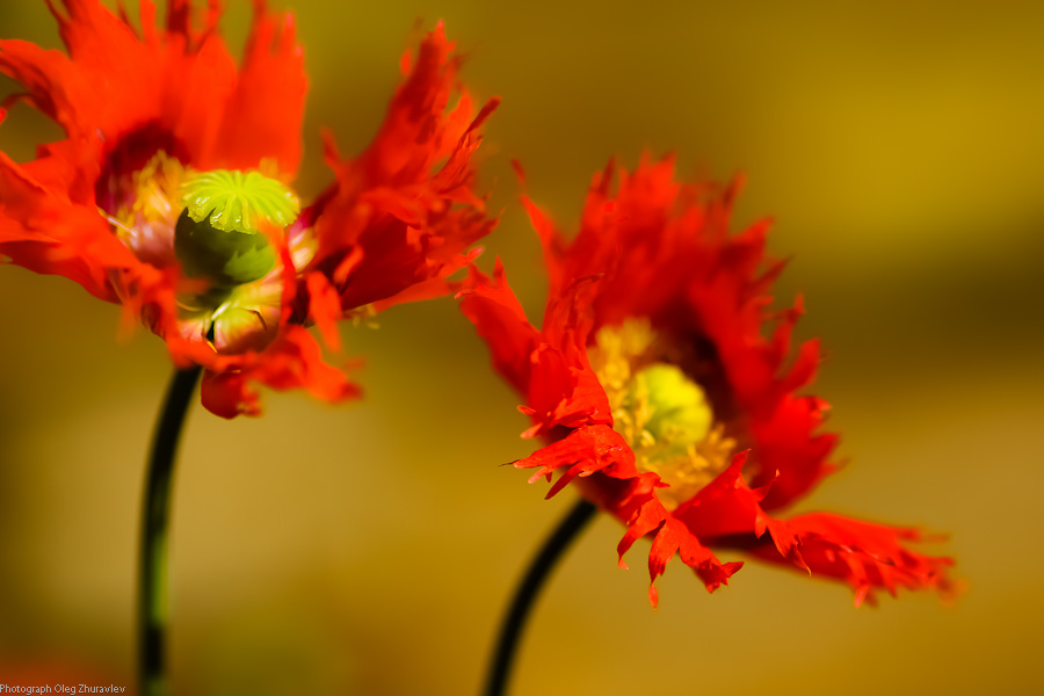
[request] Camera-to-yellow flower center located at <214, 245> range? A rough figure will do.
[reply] Maybe 8in.
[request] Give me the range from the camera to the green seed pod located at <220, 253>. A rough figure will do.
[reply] It's 8in away.
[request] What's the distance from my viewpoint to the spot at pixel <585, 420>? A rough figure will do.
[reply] I'd say 8in.
